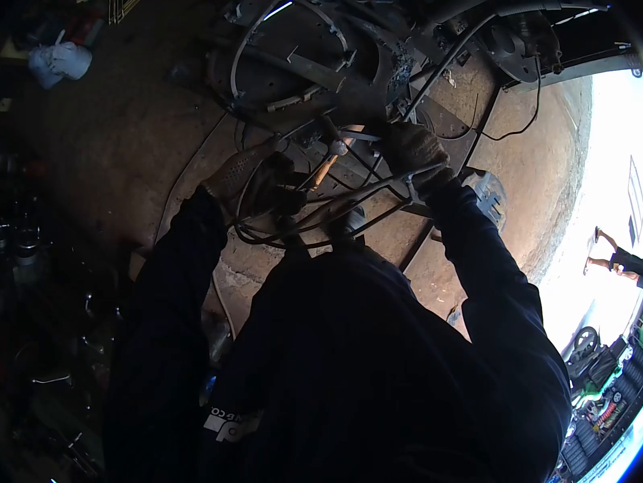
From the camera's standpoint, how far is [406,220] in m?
1.266

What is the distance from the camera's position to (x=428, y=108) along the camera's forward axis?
64.6 cm

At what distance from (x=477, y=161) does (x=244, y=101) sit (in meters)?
1.366

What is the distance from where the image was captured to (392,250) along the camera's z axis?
1292 mm

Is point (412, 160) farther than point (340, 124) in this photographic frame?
No

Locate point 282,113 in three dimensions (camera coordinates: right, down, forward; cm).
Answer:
(-6.4, -21.3, 36.8)

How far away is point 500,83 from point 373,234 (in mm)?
1403

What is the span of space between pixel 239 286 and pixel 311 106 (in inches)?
47.11

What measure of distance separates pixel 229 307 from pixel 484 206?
1.442 m

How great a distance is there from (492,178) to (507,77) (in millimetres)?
1105

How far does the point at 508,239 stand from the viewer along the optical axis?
1.382 meters

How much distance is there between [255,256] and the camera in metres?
1.321

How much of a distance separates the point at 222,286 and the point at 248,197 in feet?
3.759

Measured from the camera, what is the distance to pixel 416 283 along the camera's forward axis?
136.0 cm

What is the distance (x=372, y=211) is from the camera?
1.243m

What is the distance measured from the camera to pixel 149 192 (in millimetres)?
1228

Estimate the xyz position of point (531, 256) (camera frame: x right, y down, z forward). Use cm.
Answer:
(185.8, 11.2, 159.5)

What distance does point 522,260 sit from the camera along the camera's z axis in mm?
1553

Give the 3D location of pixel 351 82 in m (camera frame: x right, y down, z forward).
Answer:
(0.054, -0.273, 0.361)
